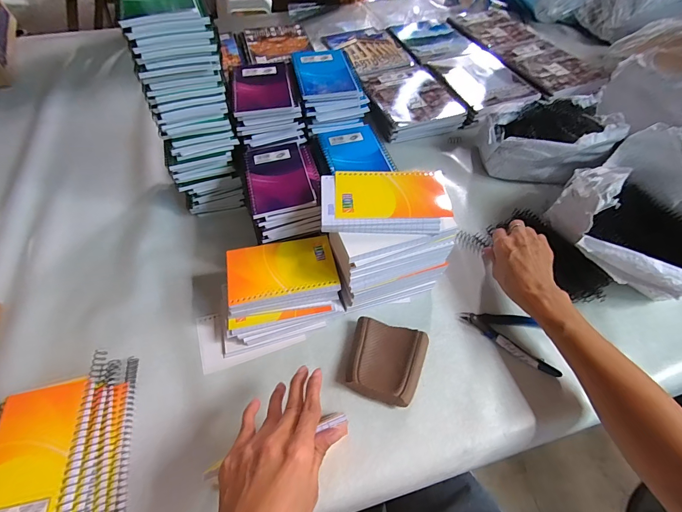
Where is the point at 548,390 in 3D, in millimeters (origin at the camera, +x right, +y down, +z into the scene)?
(244, 158, 390)

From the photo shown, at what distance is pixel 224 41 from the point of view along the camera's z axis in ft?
2.685

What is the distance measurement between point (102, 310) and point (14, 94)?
76.8 centimetres

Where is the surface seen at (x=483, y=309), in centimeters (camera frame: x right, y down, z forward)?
(19.5, 7.3, 45.3)

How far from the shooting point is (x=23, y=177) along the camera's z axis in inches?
23.74

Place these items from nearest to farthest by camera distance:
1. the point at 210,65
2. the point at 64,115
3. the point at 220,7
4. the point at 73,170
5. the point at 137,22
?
the point at 137,22 → the point at 210,65 → the point at 73,170 → the point at 64,115 → the point at 220,7

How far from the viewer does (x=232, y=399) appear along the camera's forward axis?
0.385 meters

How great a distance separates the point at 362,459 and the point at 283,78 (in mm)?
511

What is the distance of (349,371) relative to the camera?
1.289 feet

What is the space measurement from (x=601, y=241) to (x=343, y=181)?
35.4 cm

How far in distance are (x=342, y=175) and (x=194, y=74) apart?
215 mm

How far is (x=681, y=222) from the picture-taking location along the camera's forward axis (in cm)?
47.1

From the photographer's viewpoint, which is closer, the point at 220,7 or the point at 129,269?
the point at 129,269

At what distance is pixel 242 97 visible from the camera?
46.4 centimetres

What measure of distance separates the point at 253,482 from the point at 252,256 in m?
0.245

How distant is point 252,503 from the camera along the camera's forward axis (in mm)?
233

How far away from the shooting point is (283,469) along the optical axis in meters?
0.244

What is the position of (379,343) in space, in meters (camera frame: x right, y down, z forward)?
(0.047, 0.107, 0.407)

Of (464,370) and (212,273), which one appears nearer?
(464,370)

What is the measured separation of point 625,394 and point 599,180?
0.274m

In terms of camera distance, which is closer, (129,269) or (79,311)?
(79,311)

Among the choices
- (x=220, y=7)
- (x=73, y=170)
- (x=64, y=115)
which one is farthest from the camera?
(x=220, y=7)

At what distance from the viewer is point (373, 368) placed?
38.8cm
